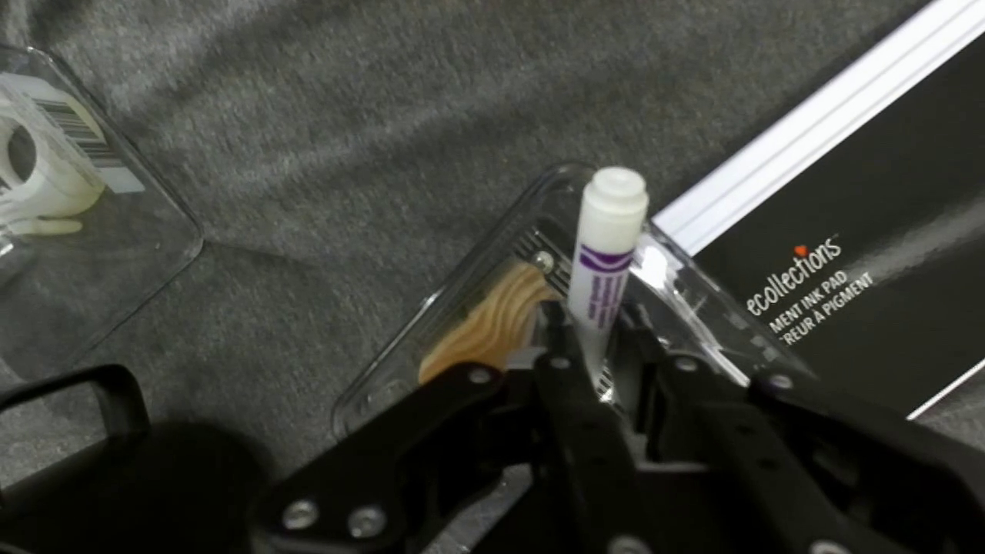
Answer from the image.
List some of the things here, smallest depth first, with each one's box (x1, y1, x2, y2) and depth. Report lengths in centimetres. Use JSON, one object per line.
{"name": "black mug", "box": [0, 365, 268, 554], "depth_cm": 17.7}
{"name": "white tape roll", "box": [0, 75, 105, 235], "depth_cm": 20.1}
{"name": "clear plastic container", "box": [0, 47, 202, 379], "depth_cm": 21.9}

